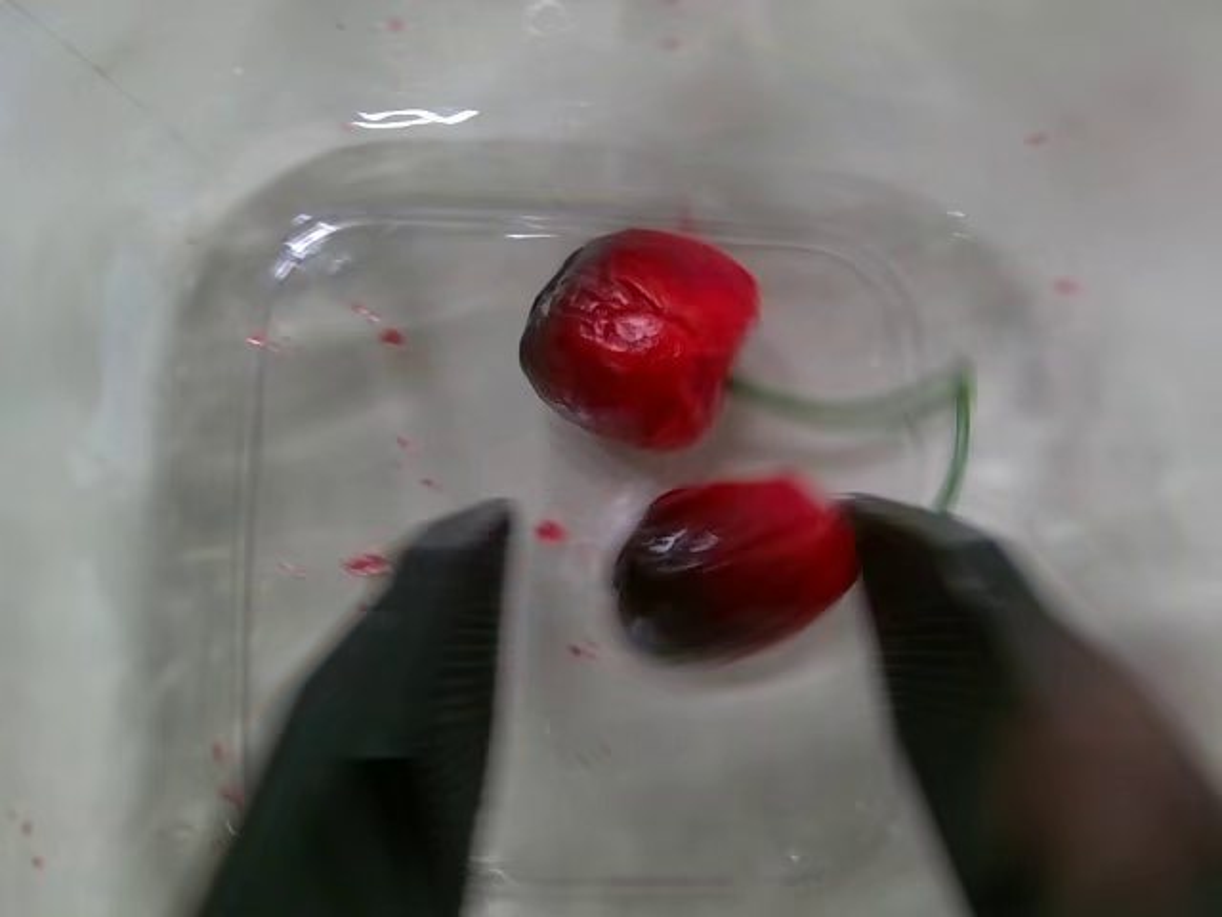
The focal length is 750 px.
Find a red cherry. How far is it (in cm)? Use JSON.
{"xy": [634, 333], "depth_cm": 9.8}
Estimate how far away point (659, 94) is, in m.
0.11
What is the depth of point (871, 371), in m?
0.11
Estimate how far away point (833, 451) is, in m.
0.11
